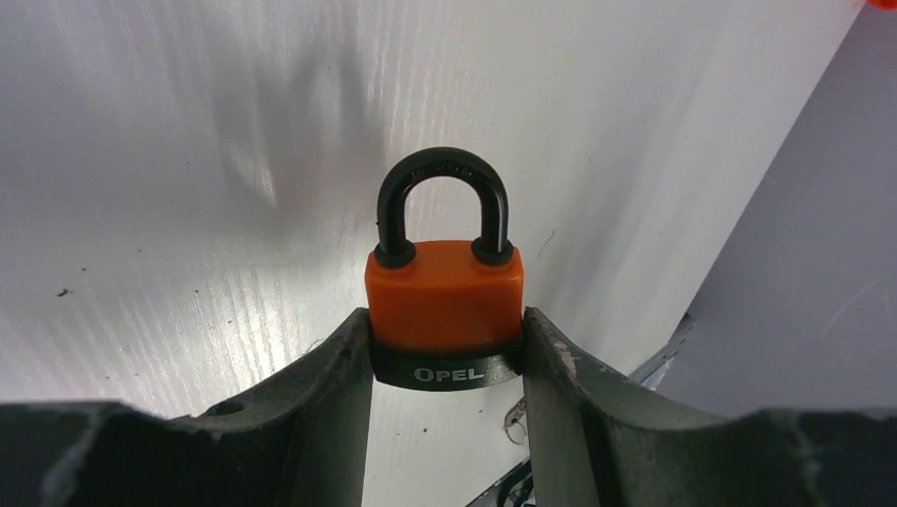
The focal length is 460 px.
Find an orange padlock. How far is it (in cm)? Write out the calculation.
Pixel: (443, 285)
Edge pixels: (366, 269), (522, 269)
Apparent size = 522 − 366 = 156 px
Real size ≈ 4.0 cm
Depth = focal length × real size / apparent size = 460 × 4.0 / 156 = 11.8 cm
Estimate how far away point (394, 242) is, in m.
0.115
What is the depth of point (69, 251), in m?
0.102
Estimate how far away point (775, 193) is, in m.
0.559
